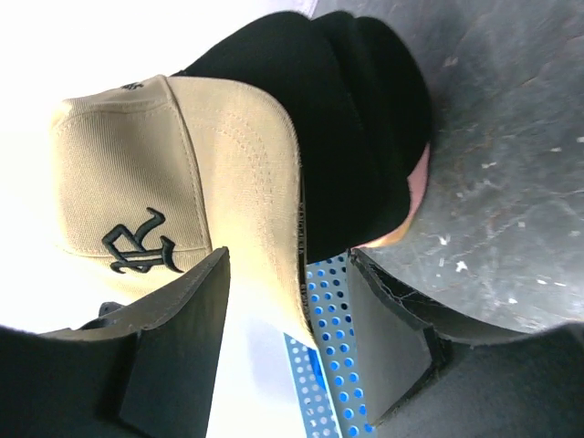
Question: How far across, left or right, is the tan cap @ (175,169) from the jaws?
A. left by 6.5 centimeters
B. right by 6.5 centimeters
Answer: A.

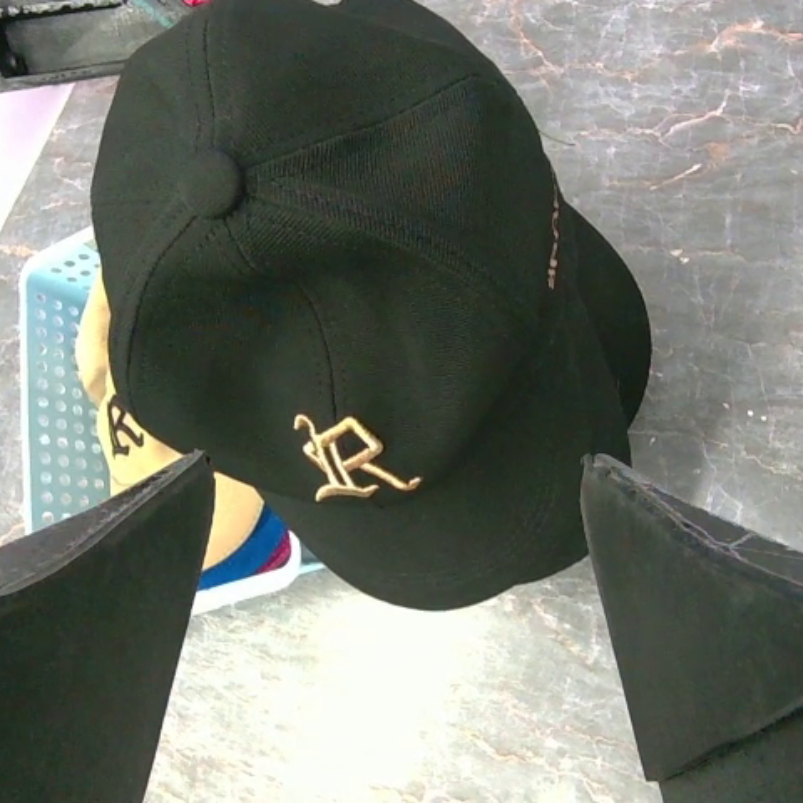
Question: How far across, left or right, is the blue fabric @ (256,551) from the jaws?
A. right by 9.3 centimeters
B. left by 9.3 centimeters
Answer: B.

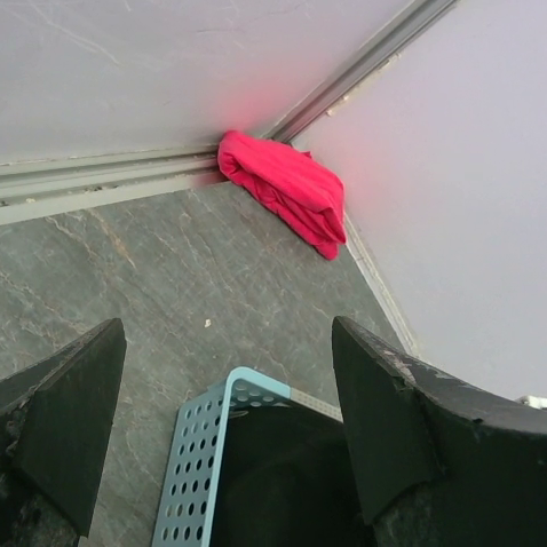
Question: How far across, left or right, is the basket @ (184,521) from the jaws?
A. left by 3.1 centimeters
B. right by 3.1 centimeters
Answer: A.

